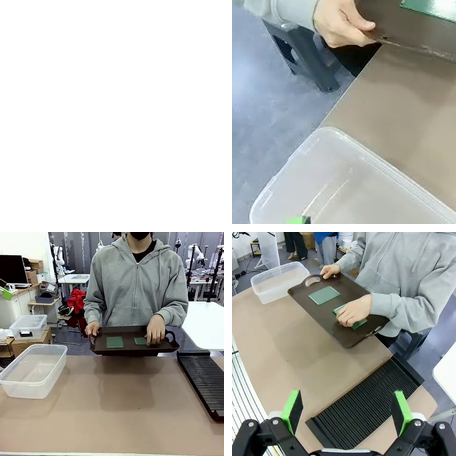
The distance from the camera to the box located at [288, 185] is 62.4 cm.
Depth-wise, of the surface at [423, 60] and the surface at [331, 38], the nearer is the surface at [331, 38].
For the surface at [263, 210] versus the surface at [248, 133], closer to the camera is the surface at [263, 210].
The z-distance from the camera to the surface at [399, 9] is 59.7 cm.
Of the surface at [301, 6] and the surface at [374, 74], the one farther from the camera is the surface at [374, 74].
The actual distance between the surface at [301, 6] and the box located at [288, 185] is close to 27.7 cm.
